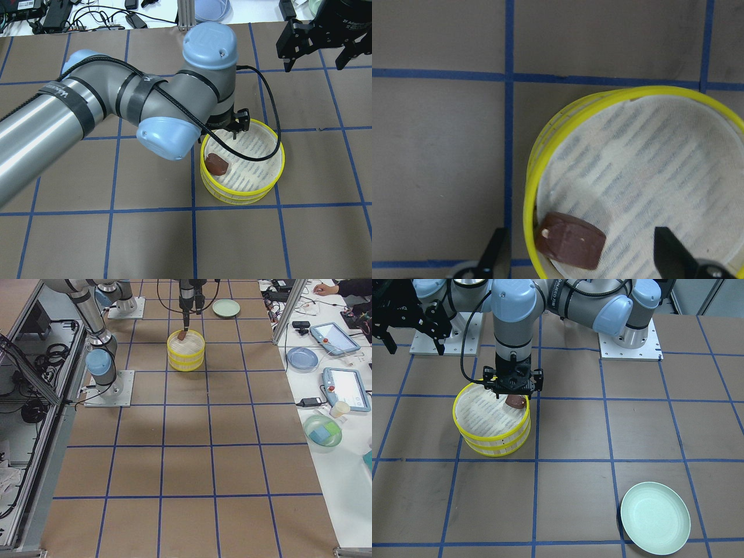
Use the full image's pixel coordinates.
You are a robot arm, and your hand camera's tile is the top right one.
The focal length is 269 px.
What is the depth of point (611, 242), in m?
0.271
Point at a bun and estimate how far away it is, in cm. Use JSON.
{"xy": [569, 239], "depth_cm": 22.2}
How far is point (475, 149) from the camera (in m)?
0.330
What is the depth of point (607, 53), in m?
0.327
